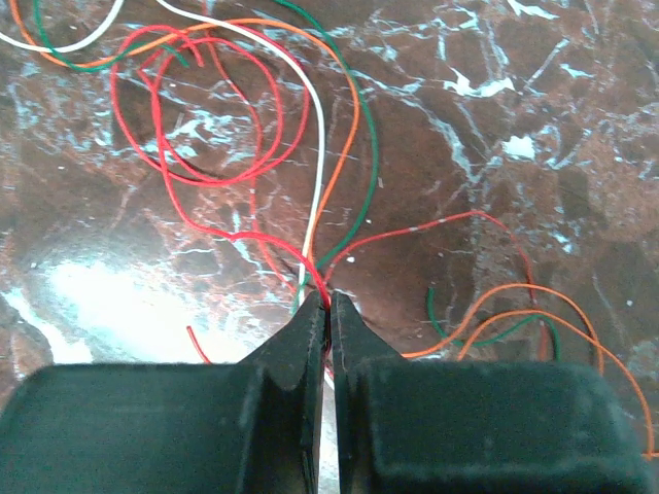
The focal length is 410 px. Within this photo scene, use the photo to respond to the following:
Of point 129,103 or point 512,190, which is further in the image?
point 512,190

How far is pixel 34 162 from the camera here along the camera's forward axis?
8.55 inches

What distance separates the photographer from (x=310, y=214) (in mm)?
233

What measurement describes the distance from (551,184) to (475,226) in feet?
0.179

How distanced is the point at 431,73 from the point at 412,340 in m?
0.158

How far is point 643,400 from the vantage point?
26.4 centimetres

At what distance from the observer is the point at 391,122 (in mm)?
233

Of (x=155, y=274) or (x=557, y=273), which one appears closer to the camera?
(x=155, y=274)

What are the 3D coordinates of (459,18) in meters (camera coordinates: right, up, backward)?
(0.074, 0.134, -0.231)

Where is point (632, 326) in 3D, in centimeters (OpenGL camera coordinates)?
(19.4, -5.0, -25.9)

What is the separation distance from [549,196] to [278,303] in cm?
17.6

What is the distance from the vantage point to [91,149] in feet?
0.719

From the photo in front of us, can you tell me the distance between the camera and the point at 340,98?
0.751ft

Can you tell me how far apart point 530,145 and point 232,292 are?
0.198 m

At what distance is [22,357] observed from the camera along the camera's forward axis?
0.741 ft

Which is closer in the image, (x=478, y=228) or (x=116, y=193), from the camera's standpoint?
(x=116, y=193)

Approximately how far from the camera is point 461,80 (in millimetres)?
234

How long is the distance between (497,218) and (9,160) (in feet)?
0.910

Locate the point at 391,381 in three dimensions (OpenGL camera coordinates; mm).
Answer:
(5, -11, -34)

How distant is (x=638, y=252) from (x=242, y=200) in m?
0.249

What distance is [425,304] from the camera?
244 millimetres
